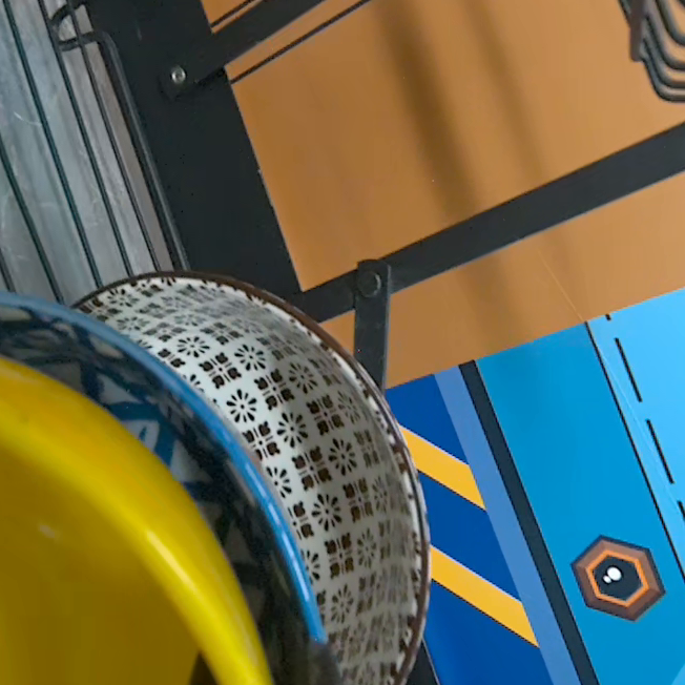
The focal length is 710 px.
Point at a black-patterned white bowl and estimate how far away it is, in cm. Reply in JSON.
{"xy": [240, 319], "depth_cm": 17.1}
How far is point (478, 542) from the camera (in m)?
0.43
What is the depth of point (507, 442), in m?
0.42
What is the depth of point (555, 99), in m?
0.38
